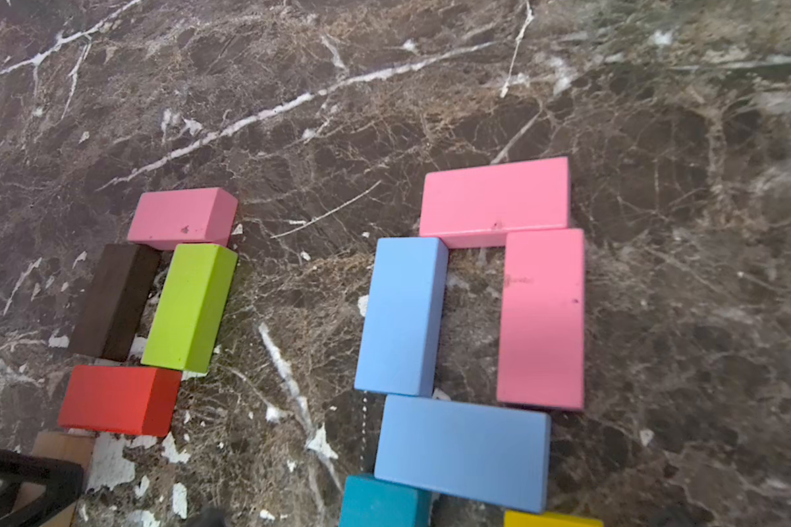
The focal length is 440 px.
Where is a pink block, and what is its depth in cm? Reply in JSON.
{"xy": [180, 217], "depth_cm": 24.3}
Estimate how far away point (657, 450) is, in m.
0.147
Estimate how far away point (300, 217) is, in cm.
23.3
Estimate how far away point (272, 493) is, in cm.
19.1
